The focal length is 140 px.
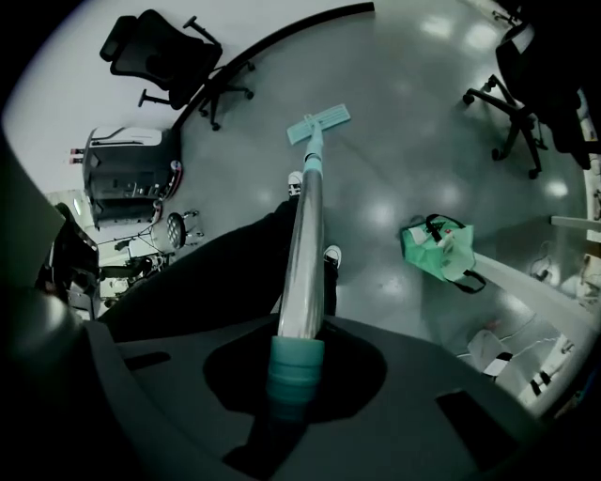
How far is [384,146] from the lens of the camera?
1.879 feet

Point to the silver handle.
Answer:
(305, 235)

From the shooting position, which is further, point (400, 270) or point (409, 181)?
point (400, 270)

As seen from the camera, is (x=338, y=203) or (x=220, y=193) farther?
(x=220, y=193)

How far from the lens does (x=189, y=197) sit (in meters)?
1.229

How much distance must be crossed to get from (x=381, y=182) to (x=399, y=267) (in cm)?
43.9

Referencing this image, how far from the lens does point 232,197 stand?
0.987 m

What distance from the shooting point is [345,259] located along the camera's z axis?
751mm

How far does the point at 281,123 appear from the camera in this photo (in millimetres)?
749

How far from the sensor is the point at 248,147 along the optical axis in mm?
865

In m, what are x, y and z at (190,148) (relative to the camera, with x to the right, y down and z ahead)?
(-1.188, -1.004, 1.136)

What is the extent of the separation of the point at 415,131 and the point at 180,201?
212.3 cm

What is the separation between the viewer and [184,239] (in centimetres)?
109.4

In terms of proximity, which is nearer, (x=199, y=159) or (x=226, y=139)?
(x=226, y=139)

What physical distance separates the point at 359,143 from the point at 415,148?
0.953ft

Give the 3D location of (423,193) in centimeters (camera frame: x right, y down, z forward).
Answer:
(59.6, -23.5, 54.7)

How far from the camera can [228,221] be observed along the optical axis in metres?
1.038

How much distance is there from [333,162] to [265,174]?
17.17 inches
